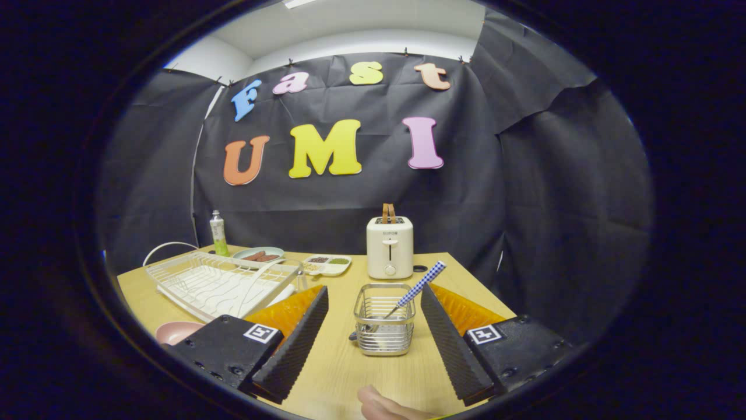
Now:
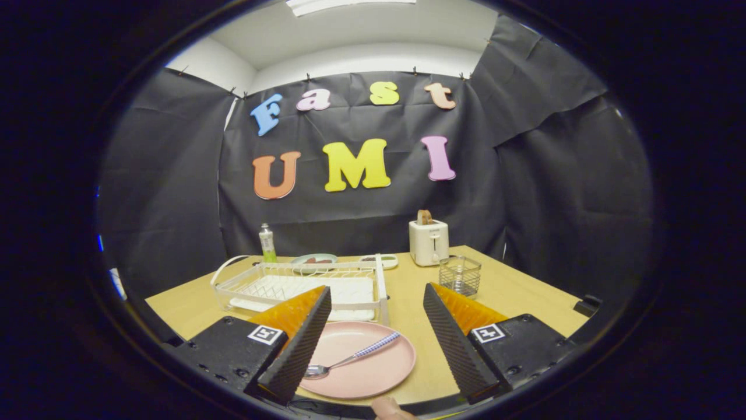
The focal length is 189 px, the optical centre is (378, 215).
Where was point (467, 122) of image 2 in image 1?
[463, 105]
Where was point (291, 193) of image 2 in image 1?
[255, 179]
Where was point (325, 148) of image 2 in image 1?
[293, 131]
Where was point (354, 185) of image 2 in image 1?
[320, 171]
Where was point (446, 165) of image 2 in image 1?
[432, 151]
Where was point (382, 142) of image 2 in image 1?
[355, 123]
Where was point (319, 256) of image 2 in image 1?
[269, 250]
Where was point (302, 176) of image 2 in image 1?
[268, 161]
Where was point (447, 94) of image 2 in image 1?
[441, 75]
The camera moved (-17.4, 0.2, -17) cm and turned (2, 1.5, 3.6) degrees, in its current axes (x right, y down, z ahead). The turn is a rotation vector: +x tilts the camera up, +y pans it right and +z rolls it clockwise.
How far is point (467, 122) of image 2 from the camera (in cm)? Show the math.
Match in image 1: (463, 105)
Lens distortion: too large to triangulate
Estimated depth ~ 96.2 cm
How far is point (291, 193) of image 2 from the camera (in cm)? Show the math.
Match in image 1: (255, 179)
Lens distortion: too large to triangulate
Estimated depth ~ 93.5 cm
